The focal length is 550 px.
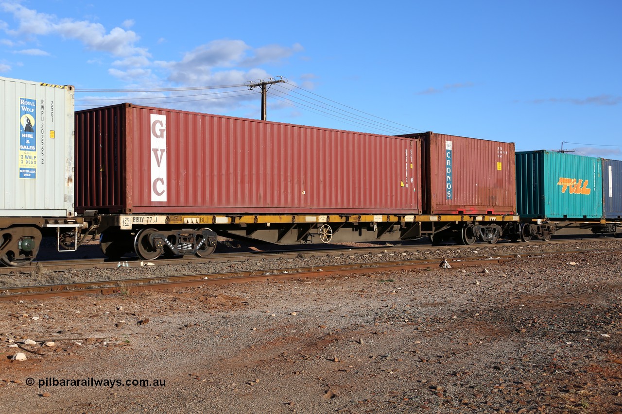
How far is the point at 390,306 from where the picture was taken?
26.6 feet

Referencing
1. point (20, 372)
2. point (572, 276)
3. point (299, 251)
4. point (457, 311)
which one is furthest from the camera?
point (299, 251)

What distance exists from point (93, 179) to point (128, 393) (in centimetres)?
933

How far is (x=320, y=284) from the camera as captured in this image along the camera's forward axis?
1058cm

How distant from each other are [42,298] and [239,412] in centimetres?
569

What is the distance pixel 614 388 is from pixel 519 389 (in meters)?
0.76

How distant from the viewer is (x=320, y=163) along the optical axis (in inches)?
600

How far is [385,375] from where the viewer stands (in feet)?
15.7

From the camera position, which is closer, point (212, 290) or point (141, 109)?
point (212, 290)

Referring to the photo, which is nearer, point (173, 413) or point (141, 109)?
point (173, 413)

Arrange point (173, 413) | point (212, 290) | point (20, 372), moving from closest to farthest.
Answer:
point (173, 413)
point (20, 372)
point (212, 290)

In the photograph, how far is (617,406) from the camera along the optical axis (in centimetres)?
400

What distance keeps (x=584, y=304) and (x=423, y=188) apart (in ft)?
33.5

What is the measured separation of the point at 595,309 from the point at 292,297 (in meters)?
4.54

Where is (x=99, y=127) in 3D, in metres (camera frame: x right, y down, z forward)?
(-4.87, -1.84, 12.59)

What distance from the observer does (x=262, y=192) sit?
46.7ft

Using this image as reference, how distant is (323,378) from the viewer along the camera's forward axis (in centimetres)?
475

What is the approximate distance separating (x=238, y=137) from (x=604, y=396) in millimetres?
10881

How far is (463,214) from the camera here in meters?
19.1

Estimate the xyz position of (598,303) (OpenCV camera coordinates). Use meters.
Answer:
(4.42, 1.49, 8.38)

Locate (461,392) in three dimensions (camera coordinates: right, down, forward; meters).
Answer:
(1.20, 1.48, 4.33)

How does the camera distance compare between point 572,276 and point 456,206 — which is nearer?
point 572,276

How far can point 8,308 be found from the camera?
7.56 meters
